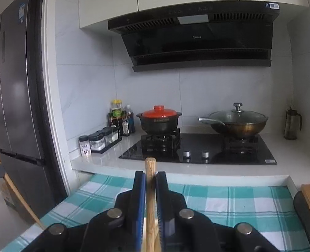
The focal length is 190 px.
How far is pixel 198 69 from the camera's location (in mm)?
1174

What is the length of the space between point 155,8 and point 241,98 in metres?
0.757

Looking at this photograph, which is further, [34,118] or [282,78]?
[282,78]

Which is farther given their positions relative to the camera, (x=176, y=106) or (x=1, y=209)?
(x=1, y=209)

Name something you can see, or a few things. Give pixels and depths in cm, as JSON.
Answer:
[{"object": "fridge", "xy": [11, 97], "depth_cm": 93.5}]

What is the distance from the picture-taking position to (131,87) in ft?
4.421

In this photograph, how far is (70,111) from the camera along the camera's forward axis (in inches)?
36.84

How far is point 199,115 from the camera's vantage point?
48.93 inches

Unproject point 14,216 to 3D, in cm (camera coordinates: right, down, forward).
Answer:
(-157.7, 102.8, 149.5)

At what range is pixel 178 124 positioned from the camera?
130.3 centimetres

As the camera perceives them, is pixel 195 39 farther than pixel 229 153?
Yes

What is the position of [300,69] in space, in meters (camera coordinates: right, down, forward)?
(0.860, -0.329, 0.823)

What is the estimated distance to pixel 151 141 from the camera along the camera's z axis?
1029 mm

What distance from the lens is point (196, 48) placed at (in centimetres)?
100.7

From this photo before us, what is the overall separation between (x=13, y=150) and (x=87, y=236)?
1.420 m

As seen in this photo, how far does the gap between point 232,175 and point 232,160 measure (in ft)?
0.433

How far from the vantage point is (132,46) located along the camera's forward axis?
3.563 ft

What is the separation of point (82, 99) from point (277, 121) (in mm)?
1243
